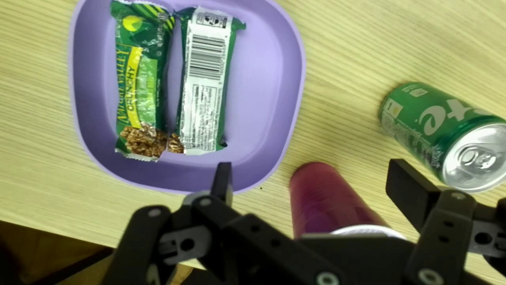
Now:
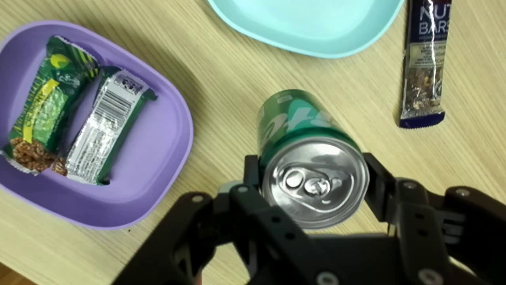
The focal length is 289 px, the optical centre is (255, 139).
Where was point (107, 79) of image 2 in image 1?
[188, 22]
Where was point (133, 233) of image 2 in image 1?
[266, 190]
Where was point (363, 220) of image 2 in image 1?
out of view
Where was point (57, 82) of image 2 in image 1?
[140, 48]
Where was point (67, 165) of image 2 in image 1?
[182, 139]
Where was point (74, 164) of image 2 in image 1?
[188, 135]
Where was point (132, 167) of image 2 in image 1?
[242, 120]
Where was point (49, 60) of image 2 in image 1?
[122, 26]
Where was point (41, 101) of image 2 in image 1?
[133, 77]
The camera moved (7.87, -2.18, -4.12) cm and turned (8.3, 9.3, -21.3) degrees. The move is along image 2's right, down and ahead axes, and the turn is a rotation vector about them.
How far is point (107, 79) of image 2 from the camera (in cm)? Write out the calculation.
Same point in image 1: (188, 22)
Lens distortion: small
Corrected for the turn = (188, 22) rotated by (-8.3, -9.3, 21.3) degrees = (182, 40)
Disparity in x = 182 - 107 = 75 px
Pixels from centre = 182 - 255 = -73 px
Depth = (focal length * move right - pixels from centre * move ahead) / disparity = (289 * 7.87 - (-73) * (-4.12)) / 75 = (2274.43 - 300.76) / 75 = 1973.67 / 75 = 26.3 cm
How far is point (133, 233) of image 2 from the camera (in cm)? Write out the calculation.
Same point in image 1: (266, 190)
Lens distortion: small
Corrected for the turn = (266, 190) rotated by (-8.3, -9.3, 21.3) degrees = (191, 226)
Disparity in x = 191 - 133 = 58 px
Pixels from centre = 191 - 255 = -64 px
Depth = (focal length * move right - pixels from centre * move ahead) / disparity = (289 * 7.87 - (-64) * (-4.12)) / 58 = (2274.43 - 263.68) / 58 = 2010.75 / 58 = 34.7 cm
